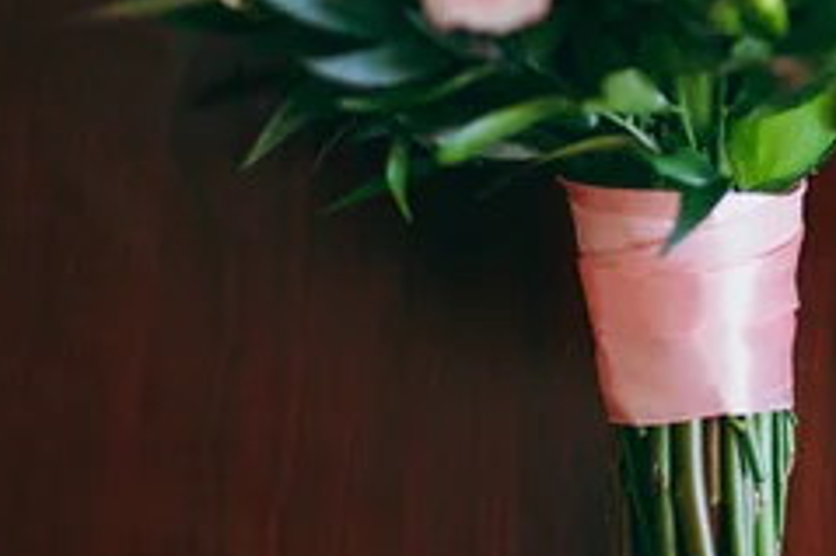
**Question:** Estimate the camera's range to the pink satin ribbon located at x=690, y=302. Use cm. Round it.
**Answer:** Its depth is about 89 centimeters.

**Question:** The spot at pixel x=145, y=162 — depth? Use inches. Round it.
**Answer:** 39 inches, roughly.

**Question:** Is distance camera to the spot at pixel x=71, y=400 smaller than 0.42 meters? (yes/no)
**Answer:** no

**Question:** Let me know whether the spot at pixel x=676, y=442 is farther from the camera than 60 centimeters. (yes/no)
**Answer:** yes

